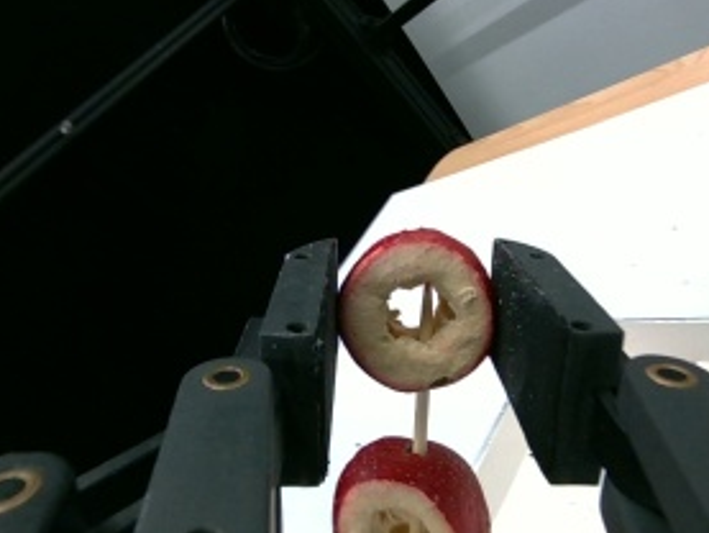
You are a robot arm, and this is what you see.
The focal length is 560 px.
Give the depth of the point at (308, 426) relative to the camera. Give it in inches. about 2.9 inches
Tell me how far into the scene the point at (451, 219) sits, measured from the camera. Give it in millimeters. about 482 millimeters
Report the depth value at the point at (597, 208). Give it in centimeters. about 33.9 centimeters
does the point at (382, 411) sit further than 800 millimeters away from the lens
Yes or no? no
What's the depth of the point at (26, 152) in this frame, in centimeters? about 102.4 centimeters
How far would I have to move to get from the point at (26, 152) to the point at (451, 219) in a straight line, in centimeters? about 88.9 centimeters
